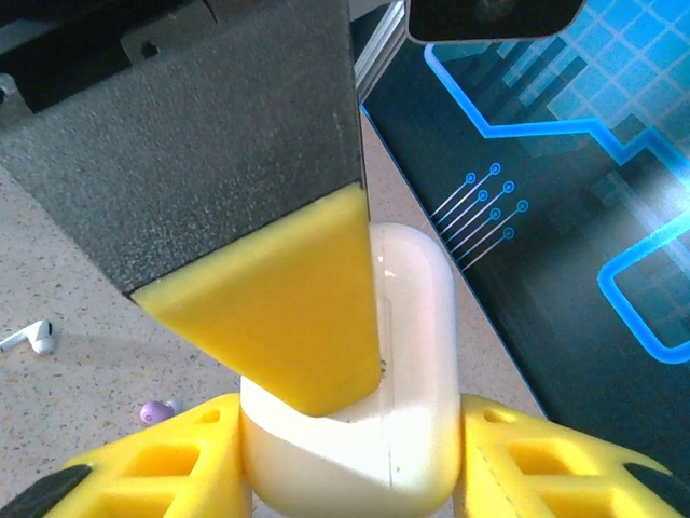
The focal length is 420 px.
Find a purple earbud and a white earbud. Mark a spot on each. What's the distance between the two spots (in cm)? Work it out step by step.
Purple earbud: at (157, 410), depth ≈ 29.6 cm
White earbud: at (32, 338), depth ≈ 28.4 cm
Gap in the image plane ≈ 9.6 cm
Depth gap = 29.6 - 28.4 = 1.2 cm
Straight-line distance = √(gap in the image plane² + depth gap²) = √(9.6² + 1.2²) = 9.7 cm
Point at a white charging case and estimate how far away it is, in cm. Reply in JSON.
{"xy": [415, 313], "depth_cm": 7.6}
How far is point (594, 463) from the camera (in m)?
0.062
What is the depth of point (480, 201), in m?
0.651
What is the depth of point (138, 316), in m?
0.341
